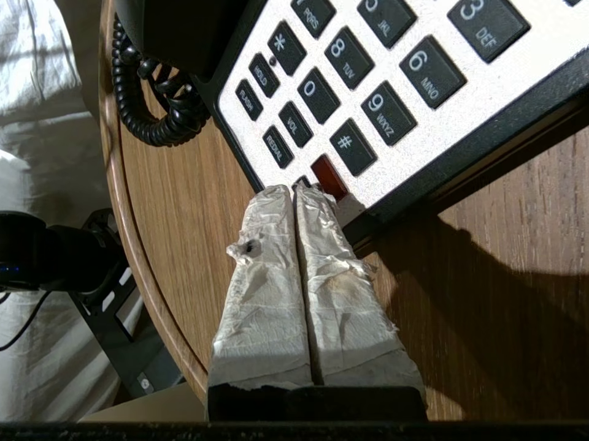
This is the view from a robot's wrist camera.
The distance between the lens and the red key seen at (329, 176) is 0.128 metres.
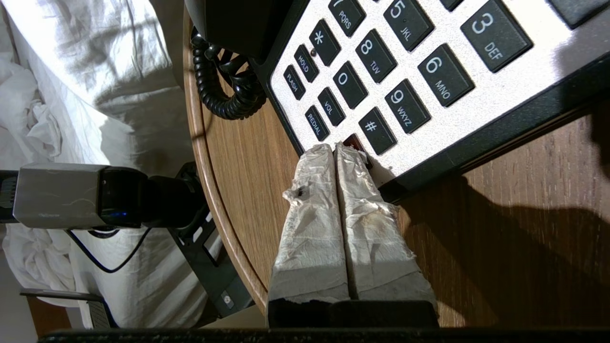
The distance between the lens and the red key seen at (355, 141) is 0.121 metres.
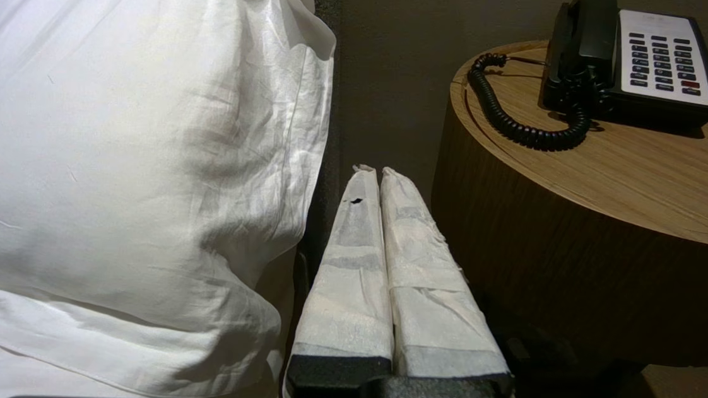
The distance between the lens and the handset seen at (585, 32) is 0.431 metres.
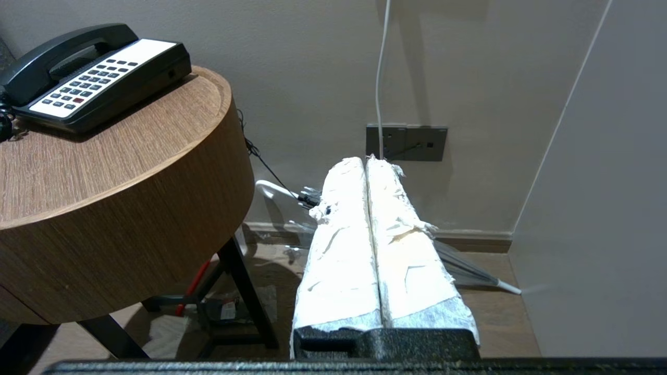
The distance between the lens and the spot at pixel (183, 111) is 0.436 metres.
